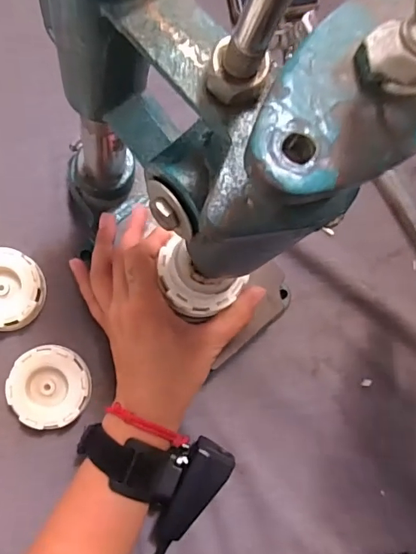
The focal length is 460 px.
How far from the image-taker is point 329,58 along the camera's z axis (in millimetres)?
112

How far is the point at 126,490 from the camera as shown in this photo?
28.0 cm

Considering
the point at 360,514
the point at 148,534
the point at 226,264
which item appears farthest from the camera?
the point at 360,514

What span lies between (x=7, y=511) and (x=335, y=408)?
269 millimetres

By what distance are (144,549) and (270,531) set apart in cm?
9.8

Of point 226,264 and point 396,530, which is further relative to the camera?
point 396,530

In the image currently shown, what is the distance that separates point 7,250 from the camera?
13.25 inches

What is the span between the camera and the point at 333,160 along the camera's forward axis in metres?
0.107

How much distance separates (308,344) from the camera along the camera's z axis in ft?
1.279

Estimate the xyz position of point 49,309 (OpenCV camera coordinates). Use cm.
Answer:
(-12.9, 2.7, 35.4)

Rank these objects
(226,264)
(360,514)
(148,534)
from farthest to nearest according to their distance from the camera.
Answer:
(360,514) → (148,534) → (226,264)

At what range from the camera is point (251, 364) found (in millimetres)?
378

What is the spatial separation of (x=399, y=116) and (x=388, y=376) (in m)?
0.326

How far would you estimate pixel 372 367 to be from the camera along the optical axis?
1.306 feet

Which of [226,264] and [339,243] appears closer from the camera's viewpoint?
[226,264]

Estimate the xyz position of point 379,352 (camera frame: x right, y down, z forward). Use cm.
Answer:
(13.6, 6.4, 40.0)

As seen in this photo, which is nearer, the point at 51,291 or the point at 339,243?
the point at 51,291

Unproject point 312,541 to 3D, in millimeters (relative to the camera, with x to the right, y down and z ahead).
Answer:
(79, 207, 362)

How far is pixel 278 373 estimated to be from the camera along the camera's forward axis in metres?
0.380

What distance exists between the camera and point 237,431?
0.364 m

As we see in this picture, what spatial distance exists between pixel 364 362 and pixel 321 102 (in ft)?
1.065

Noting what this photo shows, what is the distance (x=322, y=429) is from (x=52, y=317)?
235 mm

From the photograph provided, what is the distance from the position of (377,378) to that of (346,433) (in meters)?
0.051
